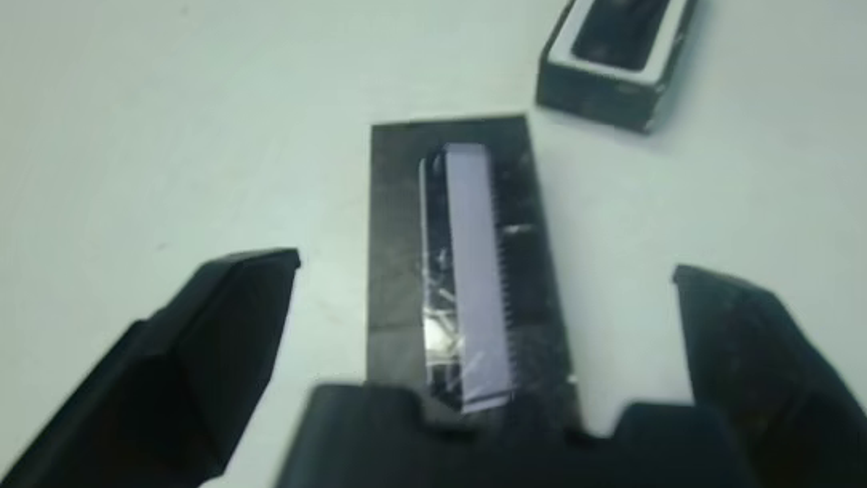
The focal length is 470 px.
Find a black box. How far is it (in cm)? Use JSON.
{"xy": [610, 56], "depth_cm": 18.9}
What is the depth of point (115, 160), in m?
0.19
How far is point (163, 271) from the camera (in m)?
0.17
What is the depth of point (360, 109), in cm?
20.4
